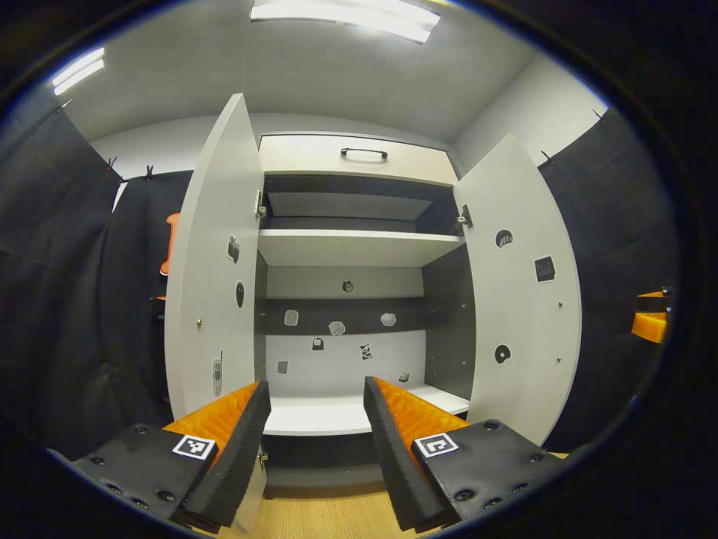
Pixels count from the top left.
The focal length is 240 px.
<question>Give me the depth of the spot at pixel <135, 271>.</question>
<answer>approximately 22 inches</answer>
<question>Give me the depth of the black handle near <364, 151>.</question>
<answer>approximately 18 inches</answer>
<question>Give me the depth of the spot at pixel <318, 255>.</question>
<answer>approximately 21 inches</answer>
